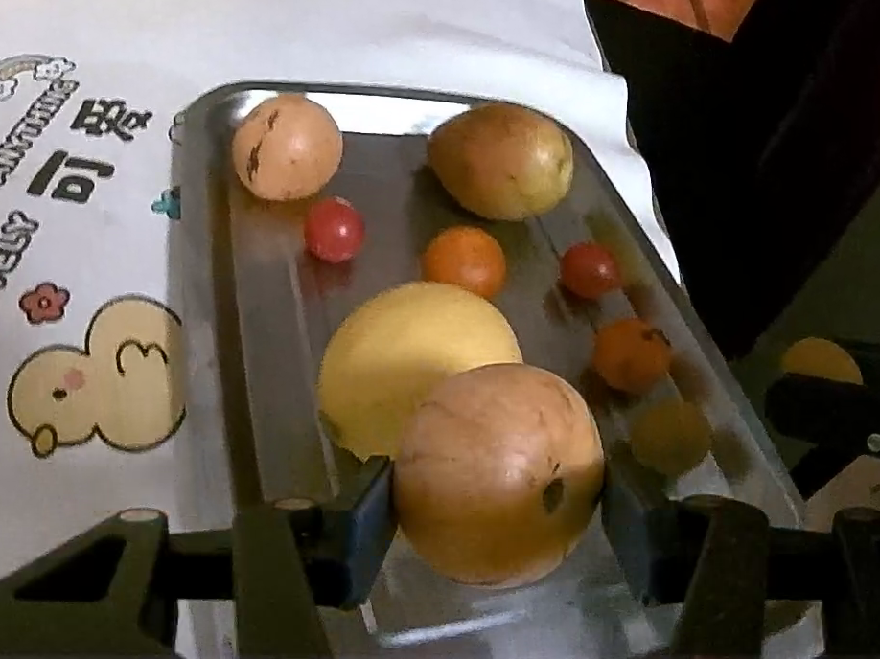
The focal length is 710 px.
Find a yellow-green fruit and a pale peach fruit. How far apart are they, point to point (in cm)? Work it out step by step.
Yellow-green fruit: at (500, 161), depth ≈ 29.6 cm
Pale peach fruit: at (288, 147), depth ≈ 27.3 cm
Difference in the image plane ≈ 8.6 cm
Depth difference = 29.6 − 27.3 = 2.3 cm
Straight-line distance = √(difference in the image plane² + depth difference²) = √(8.6² + 2.3²) = 8.9 cm
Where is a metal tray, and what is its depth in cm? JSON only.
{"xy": [206, 250], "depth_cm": 24.2}
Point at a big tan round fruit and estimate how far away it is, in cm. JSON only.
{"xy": [498, 470], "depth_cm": 13.2}
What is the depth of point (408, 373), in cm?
19.0
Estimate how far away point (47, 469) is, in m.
0.176
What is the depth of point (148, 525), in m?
0.090
